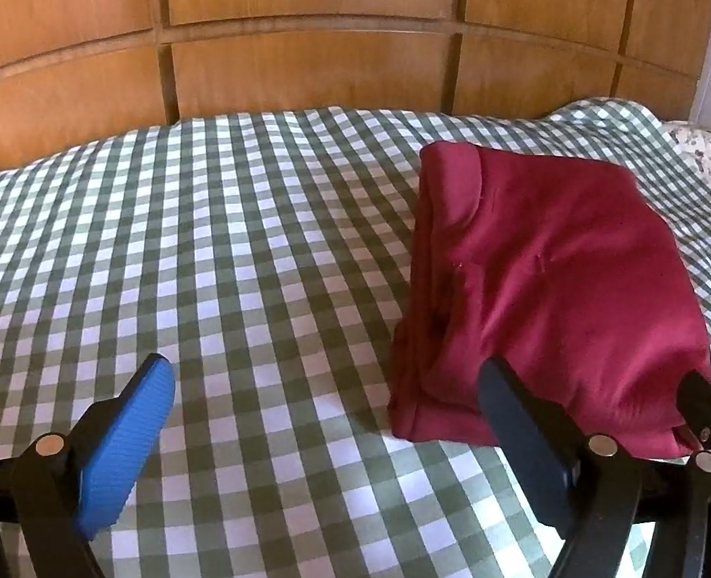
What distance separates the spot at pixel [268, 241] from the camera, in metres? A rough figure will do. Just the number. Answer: 0.32
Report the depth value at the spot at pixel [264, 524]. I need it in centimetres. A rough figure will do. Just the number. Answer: 17
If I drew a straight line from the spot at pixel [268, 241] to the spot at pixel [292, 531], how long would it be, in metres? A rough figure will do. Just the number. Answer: 0.21
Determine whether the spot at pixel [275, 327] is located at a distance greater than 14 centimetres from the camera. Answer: yes
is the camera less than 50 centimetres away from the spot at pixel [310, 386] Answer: yes
